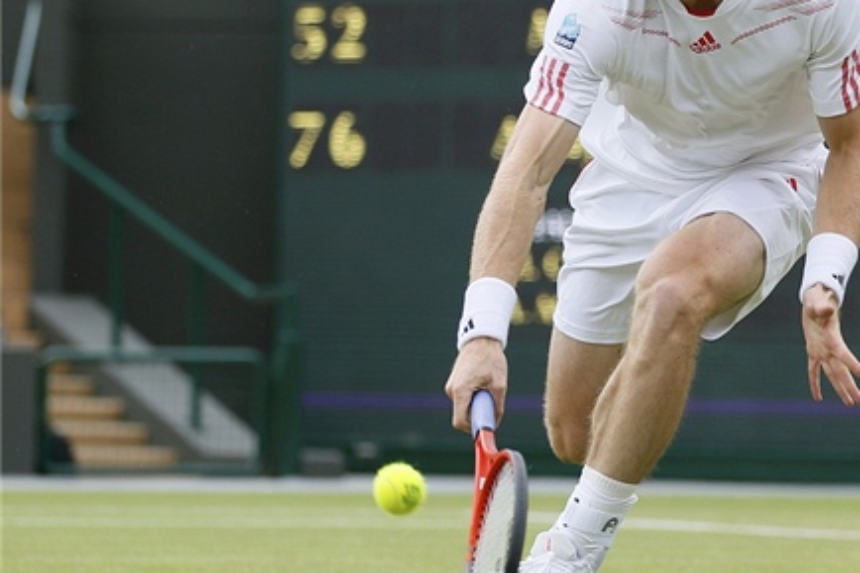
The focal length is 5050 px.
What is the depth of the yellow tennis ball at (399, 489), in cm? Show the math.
Endpoints: (372, 490), (426, 490)
Actual size ≈ 13.0 cm
Size in pixels = 426 − 372 = 54 px
Depth = focal length × actual size / size in pixels = 5050 × 13.0 / 54 = 1215.7 cm
